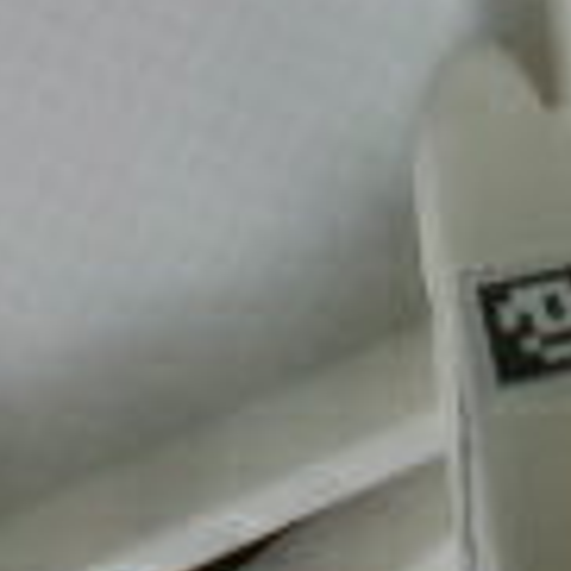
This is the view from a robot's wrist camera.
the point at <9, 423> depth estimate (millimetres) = 249
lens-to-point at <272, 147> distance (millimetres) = 231
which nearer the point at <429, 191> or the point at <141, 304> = point at <429, 191>
